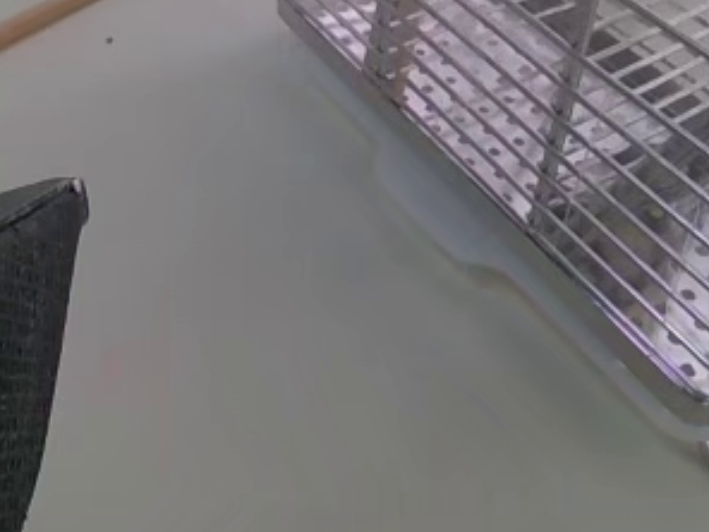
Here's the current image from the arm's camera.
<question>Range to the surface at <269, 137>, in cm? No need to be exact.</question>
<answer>31</answer>
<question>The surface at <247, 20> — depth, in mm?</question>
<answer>348</answer>
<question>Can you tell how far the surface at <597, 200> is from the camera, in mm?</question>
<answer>248</answer>
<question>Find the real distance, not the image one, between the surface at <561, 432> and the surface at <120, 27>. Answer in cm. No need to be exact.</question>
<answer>21</answer>
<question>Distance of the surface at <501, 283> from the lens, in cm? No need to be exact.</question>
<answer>28</answer>
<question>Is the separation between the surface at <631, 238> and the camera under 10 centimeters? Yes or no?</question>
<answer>no</answer>
